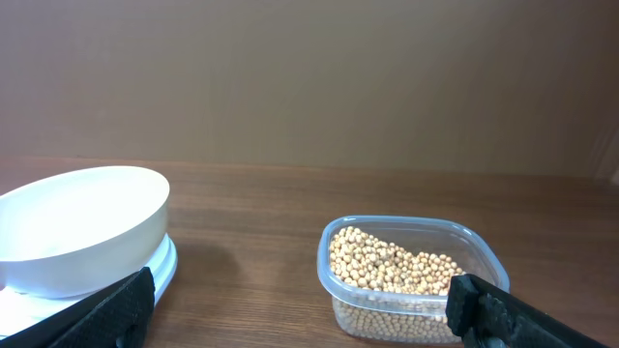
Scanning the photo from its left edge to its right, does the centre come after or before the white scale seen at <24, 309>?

after

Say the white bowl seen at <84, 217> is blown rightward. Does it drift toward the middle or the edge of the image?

the middle

